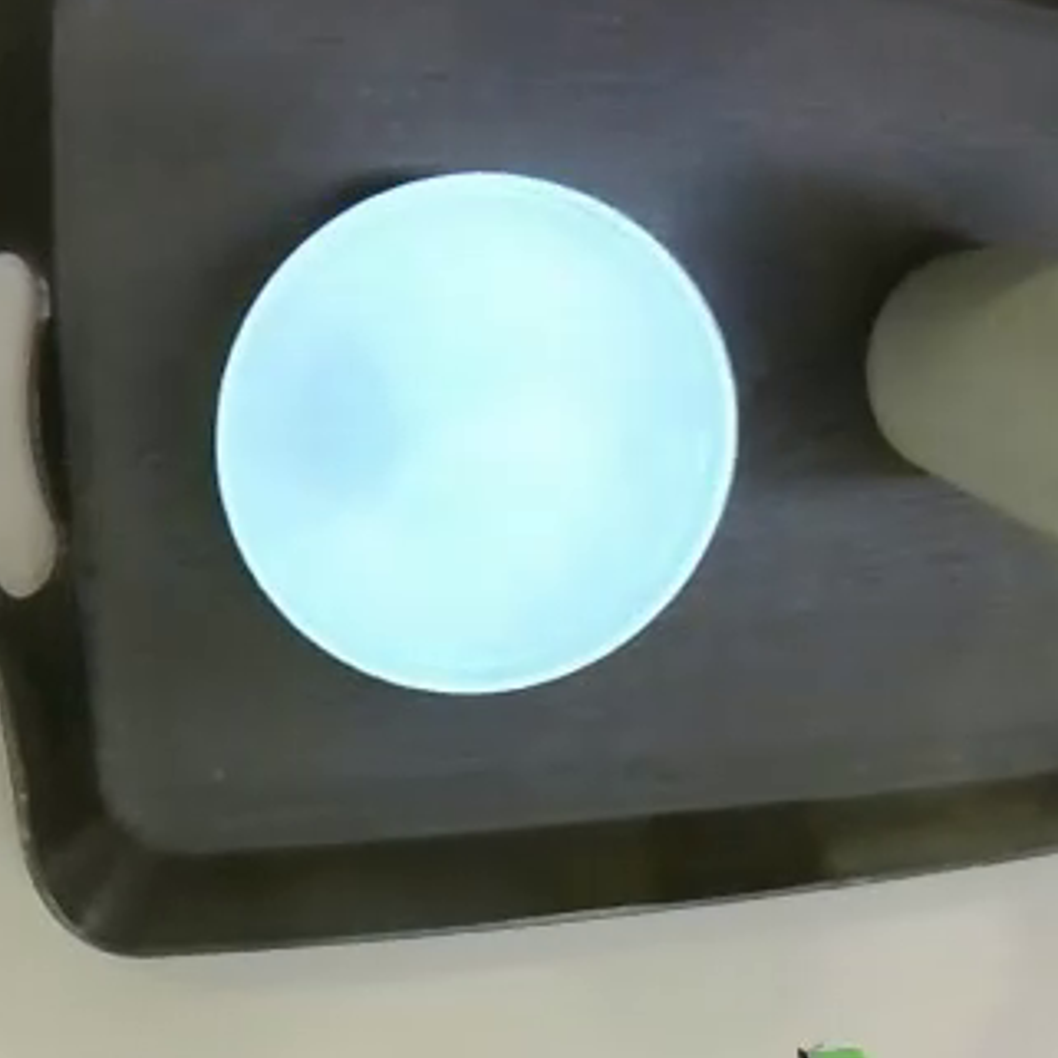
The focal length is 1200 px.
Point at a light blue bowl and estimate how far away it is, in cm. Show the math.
Location: (479, 430)
Edge pixels: (219, 435), (736, 435)
Size in the image = 736 − 219 = 517 px
Actual size ≈ 13.0 cm
Distance from the camera = focal length × actual size ÷ size in the image = 1200 × 13.0 ÷ 517 = 30.2 cm
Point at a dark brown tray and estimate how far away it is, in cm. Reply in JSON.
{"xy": [825, 84], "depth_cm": 30.3}
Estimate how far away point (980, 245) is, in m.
0.332
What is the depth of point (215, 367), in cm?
29.8
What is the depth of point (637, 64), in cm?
29.1
